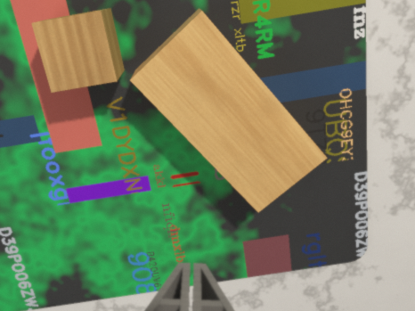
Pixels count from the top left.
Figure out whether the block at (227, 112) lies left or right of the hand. I'm going with right.
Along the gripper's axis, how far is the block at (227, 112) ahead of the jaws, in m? Looks like 0.120 meters.
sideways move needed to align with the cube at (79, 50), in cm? It's 5.1 centimeters left.
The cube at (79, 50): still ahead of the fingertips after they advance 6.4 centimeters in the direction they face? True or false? True.
